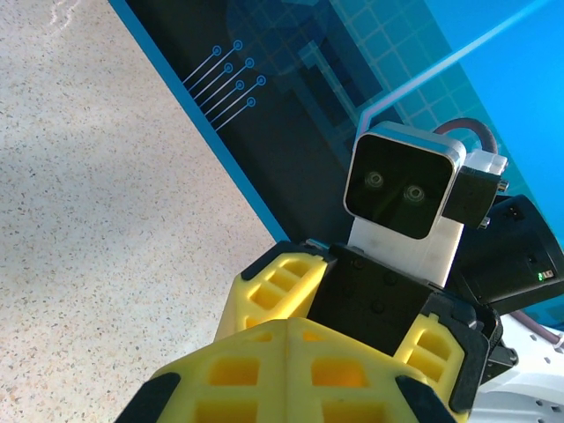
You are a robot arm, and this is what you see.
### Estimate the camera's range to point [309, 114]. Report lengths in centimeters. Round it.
62 cm

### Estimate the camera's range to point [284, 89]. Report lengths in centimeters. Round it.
62 cm

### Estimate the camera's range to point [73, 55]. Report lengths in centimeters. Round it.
46 cm

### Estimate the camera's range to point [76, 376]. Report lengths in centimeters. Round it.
29 cm

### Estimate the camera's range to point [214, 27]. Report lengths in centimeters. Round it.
62 cm

